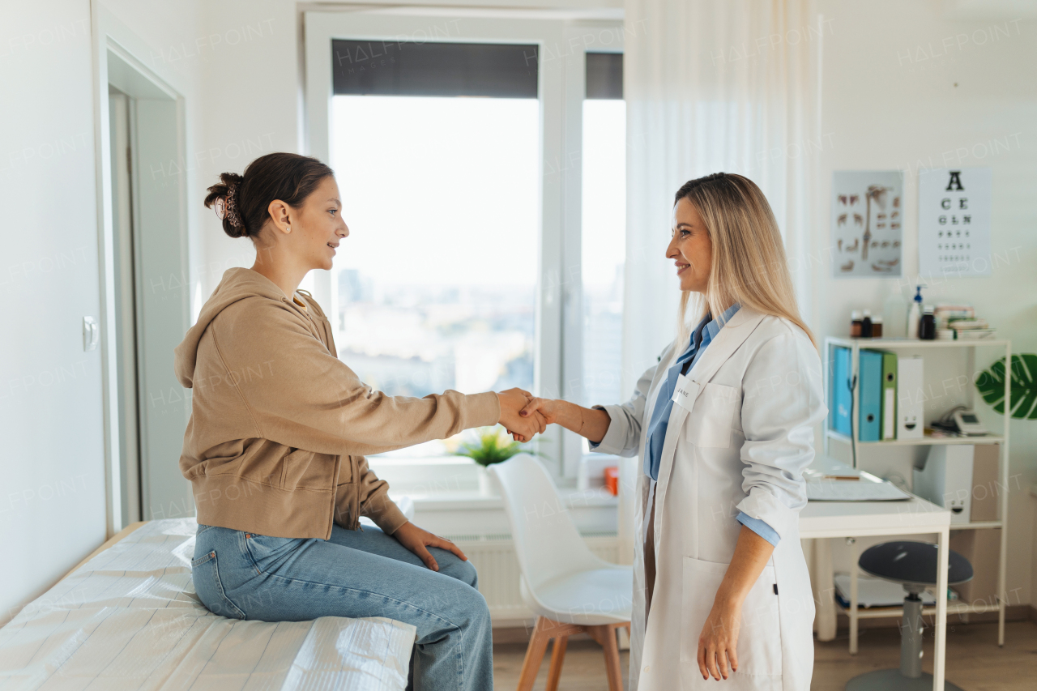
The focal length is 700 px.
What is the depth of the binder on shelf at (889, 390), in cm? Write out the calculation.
Opposite edges: (889, 352), (888, 439)
True size: about 32.7 cm
Size in pixels = sqrt((889 - 888)^2 + (439 - 352)^2) = 87 px
Distance = focal length * true size / size in pixels = 700 * 32.7 / 87 = 263.1 cm
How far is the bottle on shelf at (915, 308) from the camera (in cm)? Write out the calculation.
Opposite edges: (919, 285), (910, 338)
True size: about 21.6 cm
Size in pixels = sqrt((919 - 910)^2 + (338 - 285)^2) = 54 px
Distance = focal length * true size / size in pixels = 700 * 21.6 / 54 = 280.0 cm
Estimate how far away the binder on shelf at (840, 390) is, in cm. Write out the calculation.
Opposite edges: (842, 346), (840, 433)
True size: about 34.1 cm
Size in pixels = sqrt((842 - 840)^2 + (433 - 346)^2) = 87 px
Distance = focal length * true size / size in pixels = 700 * 34.1 / 87 = 274.4 cm
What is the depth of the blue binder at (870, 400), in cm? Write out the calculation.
Opposite edges: (871, 350), (869, 441)
True size: about 34.1 cm
Size in pixels = sqrt((871 - 869)^2 + (441 - 350)^2) = 91 px
Distance = focal length * true size / size in pixels = 700 * 34.1 / 91 = 262.3 cm
